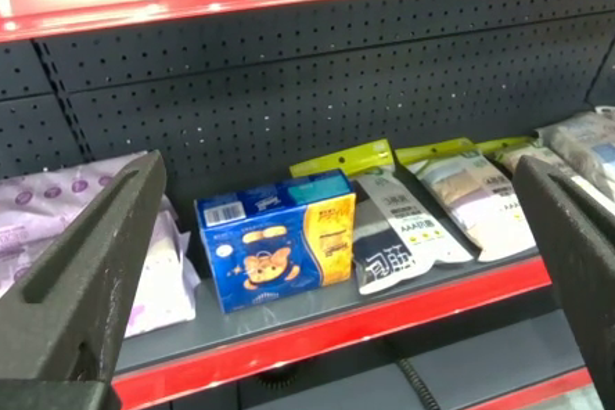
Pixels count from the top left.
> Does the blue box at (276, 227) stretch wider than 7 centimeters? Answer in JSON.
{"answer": true}
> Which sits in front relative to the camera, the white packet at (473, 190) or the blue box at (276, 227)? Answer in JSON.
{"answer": "blue box"}
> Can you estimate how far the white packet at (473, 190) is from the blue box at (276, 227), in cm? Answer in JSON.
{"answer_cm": 32.0}
